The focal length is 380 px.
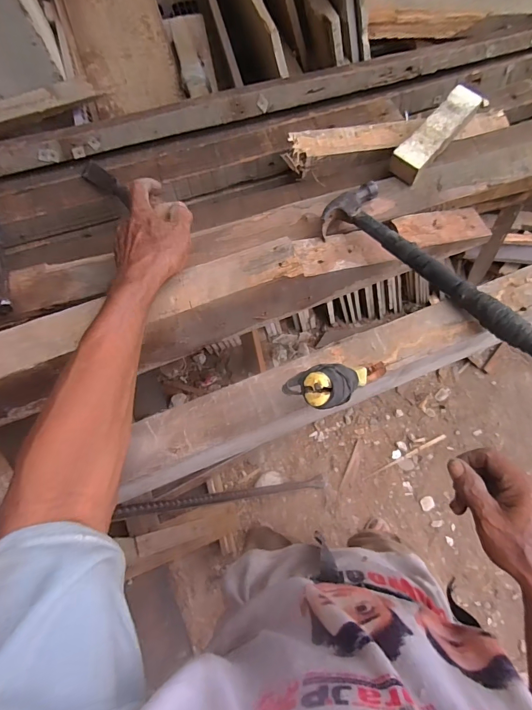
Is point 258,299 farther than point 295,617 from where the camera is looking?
Yes

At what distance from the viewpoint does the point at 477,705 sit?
0.758ft

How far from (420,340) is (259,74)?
79.7 centimetres

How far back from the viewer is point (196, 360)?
147.7cm

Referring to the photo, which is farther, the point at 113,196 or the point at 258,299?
the point at 113,196

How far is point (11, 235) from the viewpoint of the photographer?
0.598m

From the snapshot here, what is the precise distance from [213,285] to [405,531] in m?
1.116

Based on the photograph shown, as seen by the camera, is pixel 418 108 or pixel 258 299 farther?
pixel 418 108

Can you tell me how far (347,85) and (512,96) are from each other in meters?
0.309

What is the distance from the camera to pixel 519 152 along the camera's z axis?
56.0 centimetres

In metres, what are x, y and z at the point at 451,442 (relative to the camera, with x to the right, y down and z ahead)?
(0.673, 0.315, 1.316)

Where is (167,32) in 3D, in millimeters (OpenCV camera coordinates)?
(-179, -604, 757)

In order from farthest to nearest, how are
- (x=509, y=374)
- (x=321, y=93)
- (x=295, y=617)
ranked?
(x=509, y=374) → (x=321, y=93) → (x=295, y=617)

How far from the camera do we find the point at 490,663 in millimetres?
287

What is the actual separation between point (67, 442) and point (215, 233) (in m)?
0.357

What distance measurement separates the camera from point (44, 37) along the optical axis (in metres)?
0.689

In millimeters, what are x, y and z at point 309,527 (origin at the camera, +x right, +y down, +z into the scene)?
(145, 556, 1222)

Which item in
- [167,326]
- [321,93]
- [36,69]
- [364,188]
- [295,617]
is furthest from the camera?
[36,69]

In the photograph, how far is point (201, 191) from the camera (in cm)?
62.5

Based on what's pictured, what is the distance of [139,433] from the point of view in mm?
425

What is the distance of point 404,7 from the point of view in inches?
36.04

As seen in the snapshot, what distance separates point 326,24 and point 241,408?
23.74 inches

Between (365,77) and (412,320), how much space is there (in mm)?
429
